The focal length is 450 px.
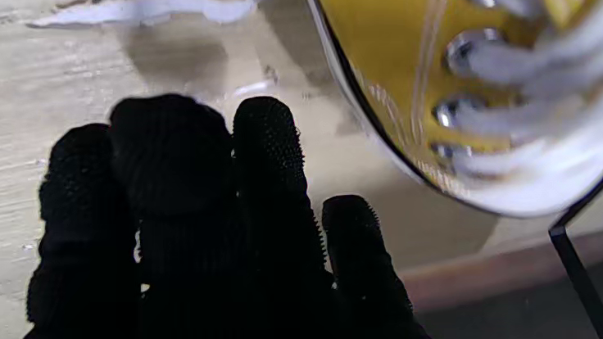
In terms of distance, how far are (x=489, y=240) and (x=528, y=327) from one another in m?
0.108

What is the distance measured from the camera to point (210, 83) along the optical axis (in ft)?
0.467

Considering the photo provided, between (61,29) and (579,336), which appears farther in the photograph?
(579,336)

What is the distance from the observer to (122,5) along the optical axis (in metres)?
0.109

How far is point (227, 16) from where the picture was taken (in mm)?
120

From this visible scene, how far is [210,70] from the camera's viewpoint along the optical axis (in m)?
0.138

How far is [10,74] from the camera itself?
12.2 centimetres

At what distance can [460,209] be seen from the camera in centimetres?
30.0

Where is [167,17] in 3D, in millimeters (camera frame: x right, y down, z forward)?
(-36, -41, 116)

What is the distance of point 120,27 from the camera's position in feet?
0.380

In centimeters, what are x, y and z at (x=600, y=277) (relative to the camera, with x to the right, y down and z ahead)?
(26.5, 9.4, 41.9)

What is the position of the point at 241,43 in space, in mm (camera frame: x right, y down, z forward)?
(-18, -38, 130)

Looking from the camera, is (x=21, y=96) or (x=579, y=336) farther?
(x=579, y=336)

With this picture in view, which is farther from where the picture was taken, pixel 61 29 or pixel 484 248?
pixel 484 248

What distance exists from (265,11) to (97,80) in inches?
2.19

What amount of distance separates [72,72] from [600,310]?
40.3 cm

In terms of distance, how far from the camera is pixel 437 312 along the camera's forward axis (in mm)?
426

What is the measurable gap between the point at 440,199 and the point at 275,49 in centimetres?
17.4

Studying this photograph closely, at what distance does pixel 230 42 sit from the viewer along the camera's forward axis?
129 mm

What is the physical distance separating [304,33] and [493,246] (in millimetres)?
311

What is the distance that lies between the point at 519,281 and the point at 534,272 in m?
0.016
